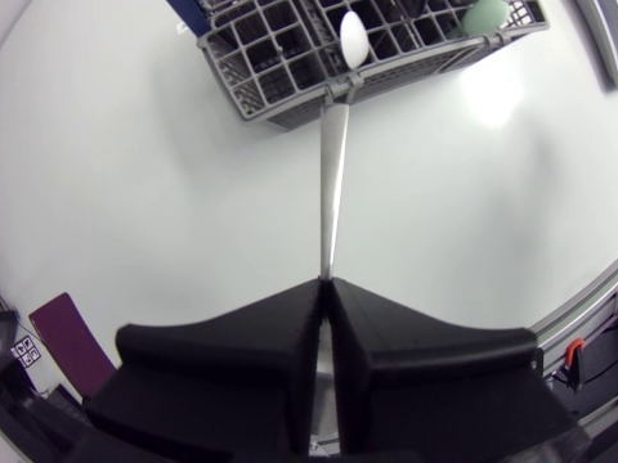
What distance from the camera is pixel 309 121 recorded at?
246 mm

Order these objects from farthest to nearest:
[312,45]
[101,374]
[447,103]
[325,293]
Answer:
[101,374] → [447,103] → [312,45] → [325,293]

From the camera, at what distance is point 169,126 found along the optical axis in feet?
0.871

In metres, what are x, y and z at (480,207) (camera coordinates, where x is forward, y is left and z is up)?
(0.260, -0.175, 0.022)

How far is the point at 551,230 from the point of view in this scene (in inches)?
10.14

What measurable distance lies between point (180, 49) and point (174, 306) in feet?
0.963

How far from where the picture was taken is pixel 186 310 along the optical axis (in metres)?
0.322

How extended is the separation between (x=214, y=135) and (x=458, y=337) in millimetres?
275

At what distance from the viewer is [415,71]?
168mm

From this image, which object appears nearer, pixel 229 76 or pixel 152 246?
pixel 229 76

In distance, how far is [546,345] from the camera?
0.258 meters

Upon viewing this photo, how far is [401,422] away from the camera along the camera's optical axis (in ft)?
0.104

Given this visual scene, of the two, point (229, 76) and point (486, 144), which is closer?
point (229, 76)

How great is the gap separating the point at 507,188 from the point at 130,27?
47.0cm

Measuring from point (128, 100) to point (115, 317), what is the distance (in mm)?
292

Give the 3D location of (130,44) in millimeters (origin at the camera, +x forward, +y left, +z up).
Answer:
(242, 215, 212)

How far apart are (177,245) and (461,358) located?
0.312 m

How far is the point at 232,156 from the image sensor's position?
26.9 centimetres

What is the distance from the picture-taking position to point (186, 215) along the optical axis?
0.289 m

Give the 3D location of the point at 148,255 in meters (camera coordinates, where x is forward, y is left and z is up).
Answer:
(0.307, 0.189, -0.031)

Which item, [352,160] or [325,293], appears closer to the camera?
[325,293]

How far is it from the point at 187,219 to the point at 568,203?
1.448 feet

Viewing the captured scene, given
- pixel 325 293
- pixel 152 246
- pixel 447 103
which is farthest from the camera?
pixel 152 246
